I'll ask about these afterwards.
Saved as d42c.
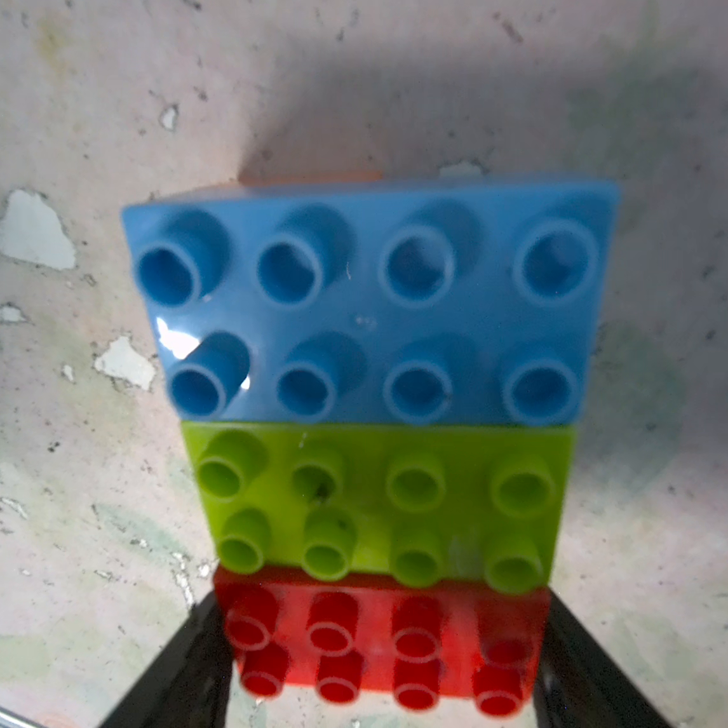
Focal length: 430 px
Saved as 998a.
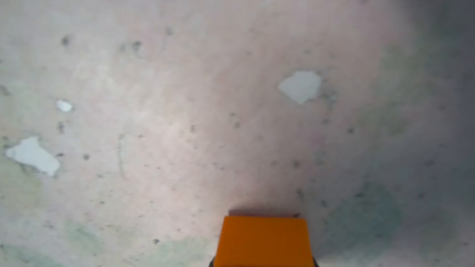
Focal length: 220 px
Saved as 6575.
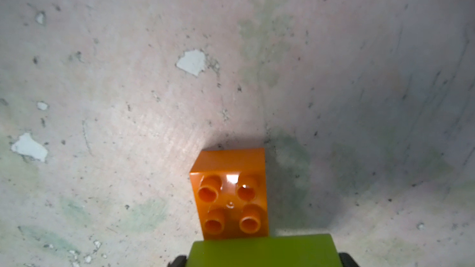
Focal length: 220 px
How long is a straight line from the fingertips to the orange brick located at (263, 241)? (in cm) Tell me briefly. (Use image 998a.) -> approx 2.5 cm
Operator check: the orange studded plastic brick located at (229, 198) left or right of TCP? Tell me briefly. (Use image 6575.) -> Left, judging by the image.
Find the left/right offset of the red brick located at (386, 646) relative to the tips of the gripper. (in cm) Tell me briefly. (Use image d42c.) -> I'd say 0.3 cm to the right.
